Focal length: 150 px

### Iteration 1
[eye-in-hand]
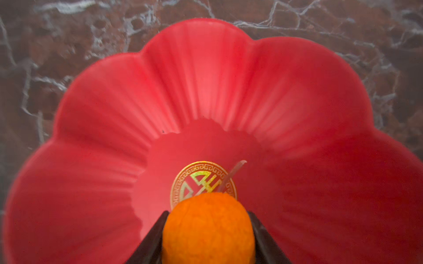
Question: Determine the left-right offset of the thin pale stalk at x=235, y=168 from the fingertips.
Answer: right: 28 mm


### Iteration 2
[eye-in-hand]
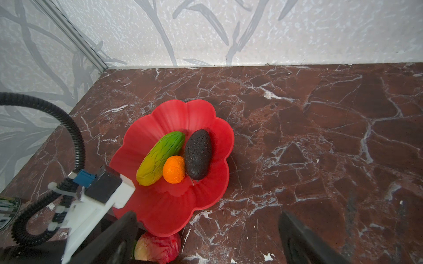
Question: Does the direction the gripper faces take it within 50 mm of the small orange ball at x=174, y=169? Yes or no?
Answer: no


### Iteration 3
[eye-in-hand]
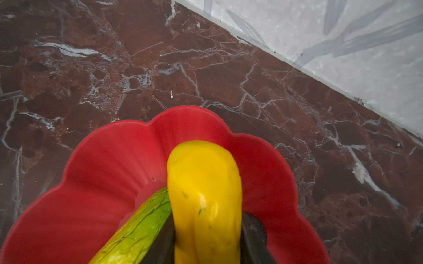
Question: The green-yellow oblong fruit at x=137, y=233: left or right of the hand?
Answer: left

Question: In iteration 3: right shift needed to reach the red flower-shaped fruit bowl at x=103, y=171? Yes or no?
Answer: no

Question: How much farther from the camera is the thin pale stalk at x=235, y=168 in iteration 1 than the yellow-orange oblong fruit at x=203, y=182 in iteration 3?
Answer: 63 mm

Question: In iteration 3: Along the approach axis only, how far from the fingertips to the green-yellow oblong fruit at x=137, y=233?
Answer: ~15 mm

